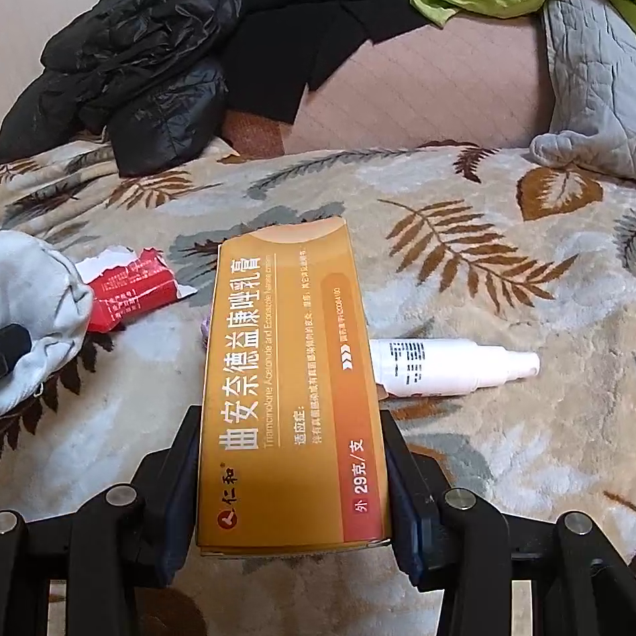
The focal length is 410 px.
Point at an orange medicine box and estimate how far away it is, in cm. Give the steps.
Location: (292, 392)
Endpoints: (203, 392), (375, 381)
Size in the image = sqrt((375 - 203)^2 + (392 - 381)^2) = 172 px
Actual size: about 4.5 cm
Distance from the camera = focal length * actual size / size in the image = 410 * 4.5 / 172 = 10.7 cm
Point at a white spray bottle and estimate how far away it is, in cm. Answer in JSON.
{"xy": [456, 368], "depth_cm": 19.2}
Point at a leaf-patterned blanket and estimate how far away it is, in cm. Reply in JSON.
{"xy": [597, 385], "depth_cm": 18.4}
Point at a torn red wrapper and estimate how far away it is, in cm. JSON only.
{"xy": [131, 291], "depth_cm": 26.2}
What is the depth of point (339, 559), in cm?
14.8
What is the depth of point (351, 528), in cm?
8.3
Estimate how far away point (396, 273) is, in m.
0.283
